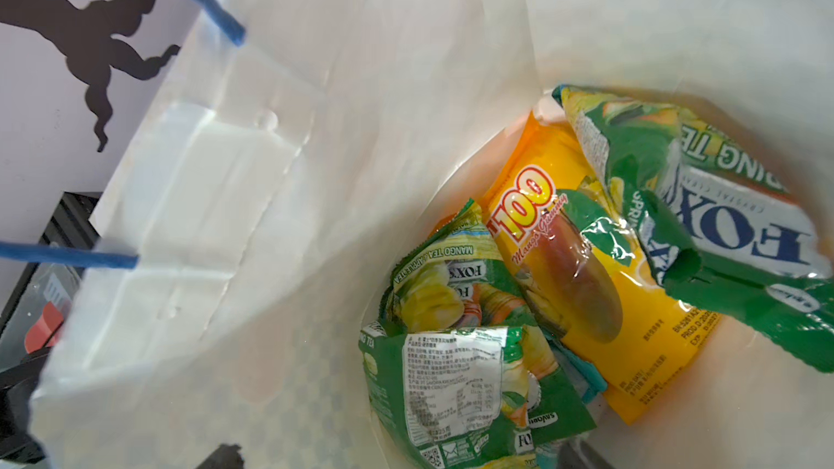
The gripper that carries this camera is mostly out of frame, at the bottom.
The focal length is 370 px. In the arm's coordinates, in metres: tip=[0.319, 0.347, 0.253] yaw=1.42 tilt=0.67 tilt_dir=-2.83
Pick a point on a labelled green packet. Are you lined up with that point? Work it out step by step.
Labelled green packet: pixel (456, 387)
Spot straight below the gripper: (474, 378)
Error right in the picture: about -0.010 m
Error up in the picture: about -0.006 m
Picture right, in the arm's axes = (cos(yaw), sin(yaw)) = (cos(1.42), sin(1.42)) = (0.150, 0.989)
Picture up, in the arm's axes = (-sin(yaw), cos(yaw)) = (-0.989, 0.150)
Move = error right * picture right + error up * picture up = -0.010 * (0.150, 0.989) + (-0.006) * (-0.989, 0.150) = (0.004, -0.011) m
New position = tip + move = (0.319, 0.347) + (0.004, -0.011) = (0.323, 0.336) m
Length of the move = sqrt(0.004^2 + (-0.011)^2) = 0.012 m
Lined up (within 0.02 m)? 0.012 < 0.02, so yes
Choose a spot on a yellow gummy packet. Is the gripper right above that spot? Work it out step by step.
Yellow gummy packet: pixel (571, 280)
Spot straight below the gripper: (474, 378)
Error right in the picture: about 0.058 m
Error up in the picture: about 0.054 m
Picture right, in the arm's axes = (cos(yaw), sin(yaw)) = (cos(1.42), sin(1.42)) = (0.150, 0.989)
Picture up, in the arm's axes = (-sin(yaw), cos(yaw)) = (-0.989, 0.150)
Move = error right * picture right + error up * picture up = 0.058 * (0.150, 0.989) + 0.054 * (-0.989, 0.150) = (-0.045, 0.065) m
New position = tip + move = (0.319, 0.347) + (-0.045, 0.065) = (0.274, 0.412) m
Length of the move = sqrt((-0.045)^2 + 0.065^2) = 0.079 m
Lined up (within 0.02 m)? 0.079 >= 0.02, so no
